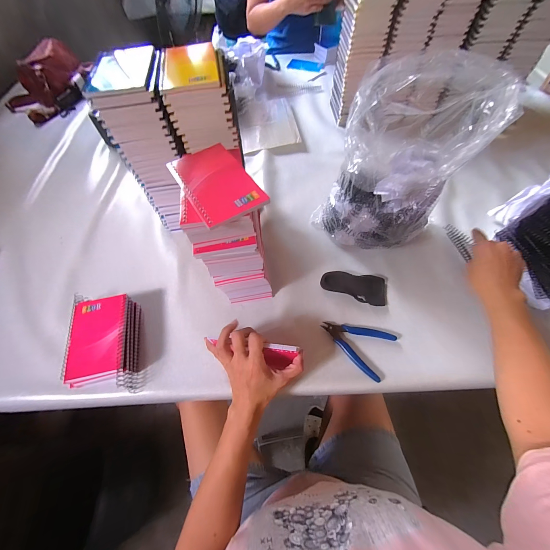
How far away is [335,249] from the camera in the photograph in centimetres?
53.7

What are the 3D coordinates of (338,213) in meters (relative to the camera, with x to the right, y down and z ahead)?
(0.126, -0.122, 0.494)

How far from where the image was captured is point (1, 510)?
0.75 meters

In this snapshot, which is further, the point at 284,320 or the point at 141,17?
the point at 141,17

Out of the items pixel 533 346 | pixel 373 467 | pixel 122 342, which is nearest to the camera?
pixel 533 346

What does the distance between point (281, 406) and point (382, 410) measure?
1.849ft

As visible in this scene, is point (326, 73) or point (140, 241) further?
point (326, 73)

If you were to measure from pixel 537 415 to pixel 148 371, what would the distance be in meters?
0.53

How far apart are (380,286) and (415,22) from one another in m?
0.62

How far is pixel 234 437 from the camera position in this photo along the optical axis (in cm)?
34.0

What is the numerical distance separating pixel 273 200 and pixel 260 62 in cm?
55.2

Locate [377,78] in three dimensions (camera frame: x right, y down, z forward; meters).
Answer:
(0.145, -0.279, 0.353)

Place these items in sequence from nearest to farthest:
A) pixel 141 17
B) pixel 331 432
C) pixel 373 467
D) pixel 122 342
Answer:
pixel 122 342 → pixel 373 467 → pixel 331 432 → pixel 141 17

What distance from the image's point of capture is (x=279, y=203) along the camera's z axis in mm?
599

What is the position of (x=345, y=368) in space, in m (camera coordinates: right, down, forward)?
(0.114, 0.152, 0.404)

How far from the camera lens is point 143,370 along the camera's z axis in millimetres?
419

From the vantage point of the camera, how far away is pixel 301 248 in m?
0.53

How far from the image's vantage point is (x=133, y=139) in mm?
377

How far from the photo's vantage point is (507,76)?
319mm

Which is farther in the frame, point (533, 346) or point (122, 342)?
point (122, 342)

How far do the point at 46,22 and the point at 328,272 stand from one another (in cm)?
175.1

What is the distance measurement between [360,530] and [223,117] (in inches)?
20.14

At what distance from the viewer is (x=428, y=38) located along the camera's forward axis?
1.959 feet
